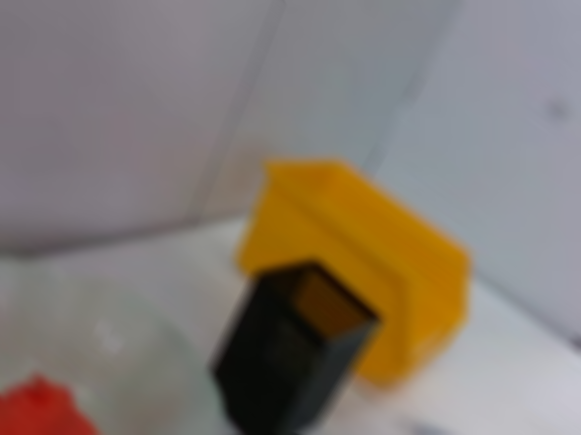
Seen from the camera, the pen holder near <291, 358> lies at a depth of 0.358 m.
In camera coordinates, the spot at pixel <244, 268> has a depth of 0.568 m.
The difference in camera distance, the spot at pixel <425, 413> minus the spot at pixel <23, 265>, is 0.154 m.
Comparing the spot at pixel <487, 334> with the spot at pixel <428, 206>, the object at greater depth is the spot at pixel <428, 206>.
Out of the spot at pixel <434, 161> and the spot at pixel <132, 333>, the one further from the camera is the spot at pixel <434, 161>.
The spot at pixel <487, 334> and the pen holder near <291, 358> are 0.422 m apart.
